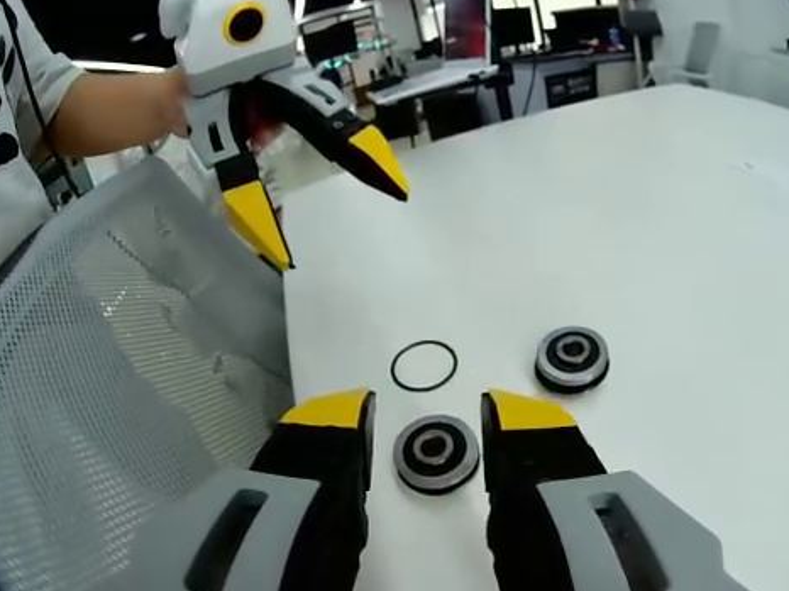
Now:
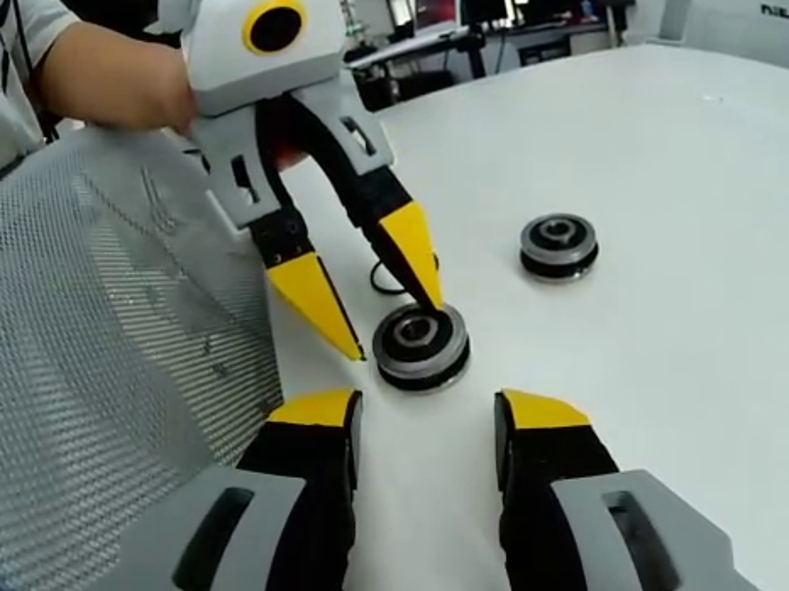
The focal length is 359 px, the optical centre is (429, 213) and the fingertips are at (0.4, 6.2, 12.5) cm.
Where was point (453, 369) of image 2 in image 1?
[464, 480]
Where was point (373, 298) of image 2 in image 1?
[394, 396]
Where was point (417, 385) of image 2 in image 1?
[432, 491]
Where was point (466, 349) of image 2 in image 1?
[477, 463]
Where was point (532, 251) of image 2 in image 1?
[547, 371]
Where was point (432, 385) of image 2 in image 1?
[445, 491]
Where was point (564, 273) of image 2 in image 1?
[575, 390]
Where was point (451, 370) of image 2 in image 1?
[462, 481]
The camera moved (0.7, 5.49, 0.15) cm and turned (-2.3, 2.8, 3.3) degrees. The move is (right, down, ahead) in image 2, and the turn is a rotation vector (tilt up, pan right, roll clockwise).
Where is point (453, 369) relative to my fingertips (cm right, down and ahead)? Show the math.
Match in image 1: (464, 480)
Lens distortion: too large to triangulate
Estimated depth ≈ 13.8 cm
Right of the camera ≈ 1.0 cm
Down from the camera ≈ 6.4 cm
From the fingertips = (right, down, depth) − fingertips = (1.0, 6.4, 13.8) − (0.4, 6.2, 12.5) = (0.6, 0.2, 1.3) cm
Between the fingers? maybe
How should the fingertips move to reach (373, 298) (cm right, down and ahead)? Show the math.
Match in image 1: (394, 396)
Lens distortion: too large to triangulate
Estimated depth ≈ 20.2 cm
Right of the camera = (x − centre x) × depth ÷ focal length = (373 − 429) × 20.2 ÷ 359 = -3.2 cm
Down from the camera = (y − centre y) × depth ÷ focal length = (298 − 213) × 20.2 ÷ 359 = 4.8 cm
From the fingertips = (right, down, depth) − fingertips = (-3.2, 4.8, 20.2) − (0.4, 6.2, 12.5) = (-3.6, -1.4, 7.7) cm
Between the fingers? no
